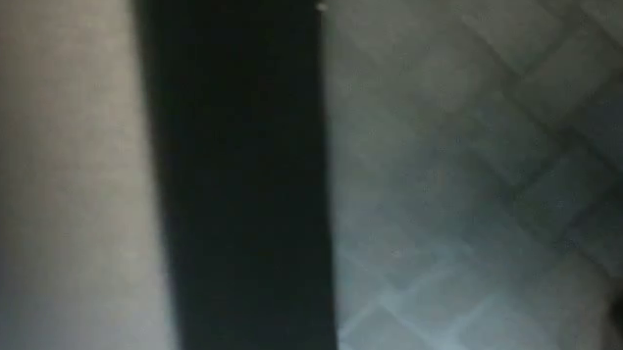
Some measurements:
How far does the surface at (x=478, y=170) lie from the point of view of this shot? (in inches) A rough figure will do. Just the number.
4
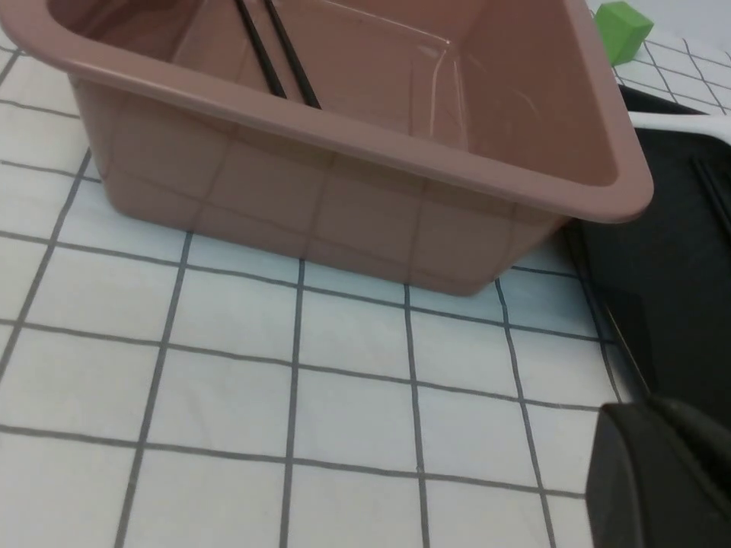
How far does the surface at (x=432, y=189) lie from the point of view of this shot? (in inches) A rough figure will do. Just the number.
10
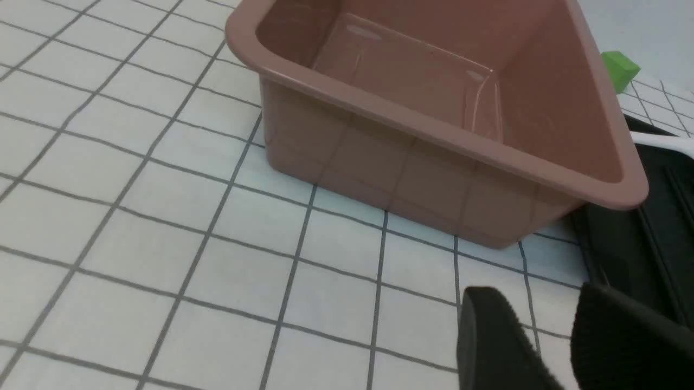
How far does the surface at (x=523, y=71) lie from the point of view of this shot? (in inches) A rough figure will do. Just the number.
17
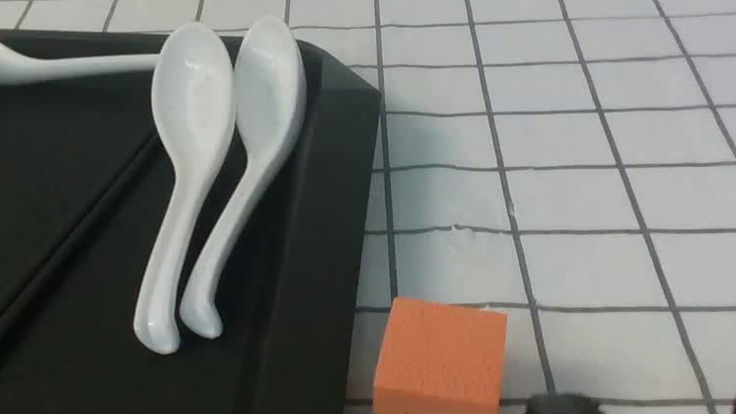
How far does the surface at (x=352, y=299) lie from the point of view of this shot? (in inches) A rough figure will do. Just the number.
12
